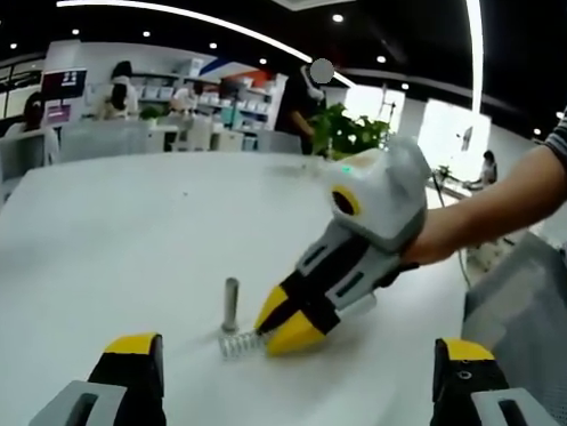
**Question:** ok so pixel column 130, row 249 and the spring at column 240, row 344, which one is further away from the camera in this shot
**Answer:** pixel column 130, row 249

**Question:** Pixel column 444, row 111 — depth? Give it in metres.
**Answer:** 3.582

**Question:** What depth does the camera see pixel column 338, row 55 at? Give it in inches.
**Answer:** 160.9

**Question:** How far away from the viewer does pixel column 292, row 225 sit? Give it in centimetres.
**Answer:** 47.7

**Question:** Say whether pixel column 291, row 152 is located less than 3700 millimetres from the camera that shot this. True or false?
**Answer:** True

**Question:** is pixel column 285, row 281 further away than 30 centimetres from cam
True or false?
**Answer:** False

